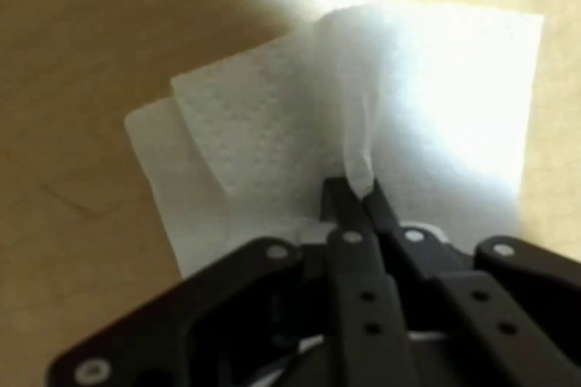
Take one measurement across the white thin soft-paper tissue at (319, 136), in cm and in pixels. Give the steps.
Actual span ~ 12.3 cm
Edges: (137, 153), (527, 118)
Span in pixels = sqrt((527 - 137)**2 + (153 - 118)**2) = 392 px
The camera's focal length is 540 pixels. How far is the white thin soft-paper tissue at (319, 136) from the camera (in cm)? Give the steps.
Distance from the camera = focal length * actual span / span in pixels = 540 * 12.3 / 392 = 16.9 cm
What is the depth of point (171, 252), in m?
0.17
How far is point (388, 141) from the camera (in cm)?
16.7
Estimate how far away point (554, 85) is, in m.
0.17
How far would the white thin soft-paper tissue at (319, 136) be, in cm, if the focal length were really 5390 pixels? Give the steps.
Distance from the camera = focal length * actual span / span in pixels = 5390 * 12.3 / 392 = 169.1 cm
